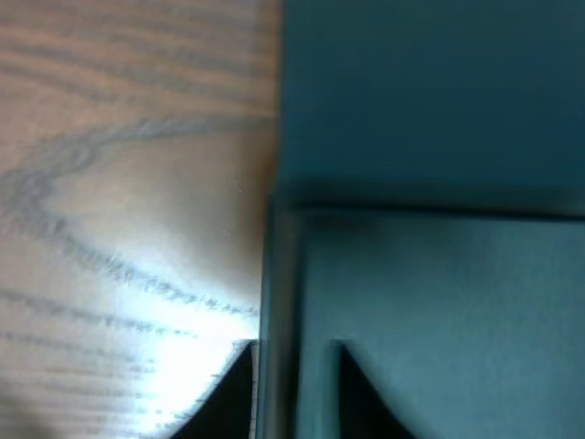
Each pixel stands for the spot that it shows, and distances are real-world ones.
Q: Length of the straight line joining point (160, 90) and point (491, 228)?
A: 5.2 inches
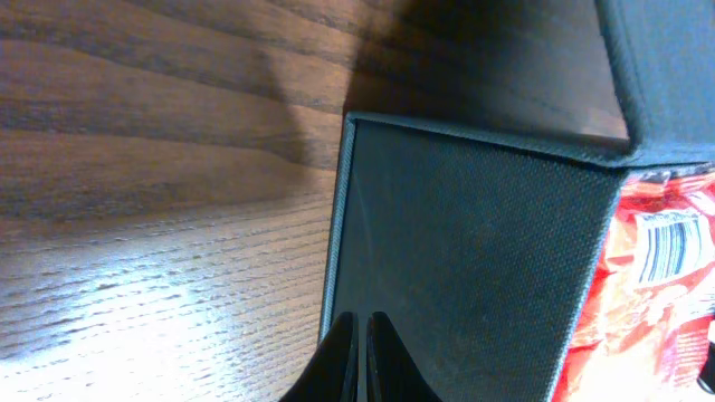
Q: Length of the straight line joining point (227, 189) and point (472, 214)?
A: 2.6 inches
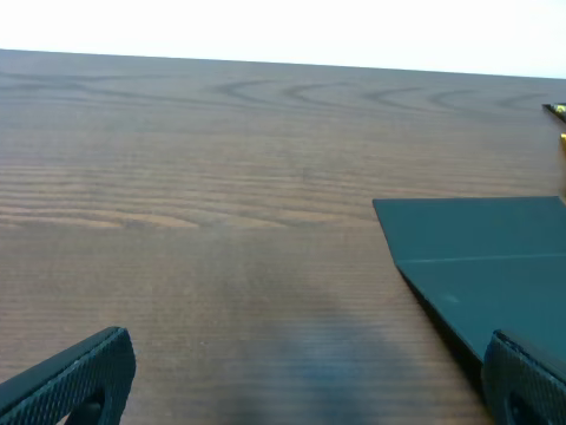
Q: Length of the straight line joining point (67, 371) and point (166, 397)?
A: 6.7 inches
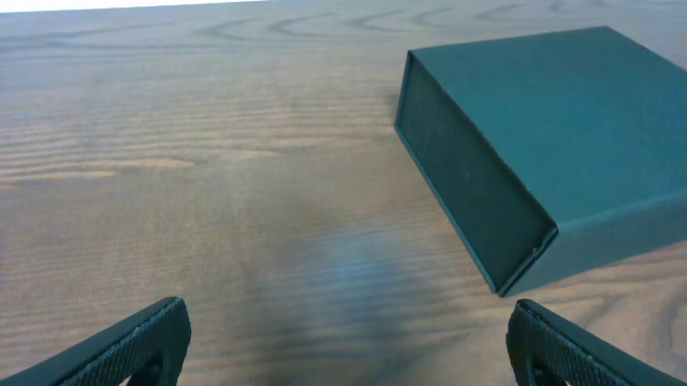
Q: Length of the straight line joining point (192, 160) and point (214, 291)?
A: 5.1 inches
